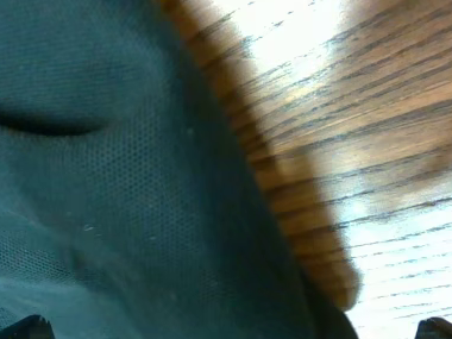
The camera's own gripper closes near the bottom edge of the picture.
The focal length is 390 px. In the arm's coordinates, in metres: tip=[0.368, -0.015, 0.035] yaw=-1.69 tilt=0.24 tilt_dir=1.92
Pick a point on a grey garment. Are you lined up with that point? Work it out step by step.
Grey garment: at (61, 203)
Spot straight below the gripper: (249, 277)
Error right in the image ≈ -0.058 m
Error up in the image ≈ 0.017 m
Image right, in the arm's axes = (cos(yaw), sin(yaw)) = (cos(-1.69), sin(-1.69)) = (-0.119, -0.993)
Image up, in the arm's axes = (-sin(yaw), cos(yaw)) = (0.993, -0.119)
Move = error right * image right + error up * image up = -0.058 * (-0.119, -0.993) + 0.017 * (0.993, -0.119) = (0.024, 0.056) m
Goal = tip + move = (0.368, -0.015) + (0.024, 0.056) = (0.392, 0.041) m
Length of the move = sqrt(0.024^2 + 0.056^2) = 0.061 m
Lined up (within 0.02 m)? 0.061 >= 0.02, so no
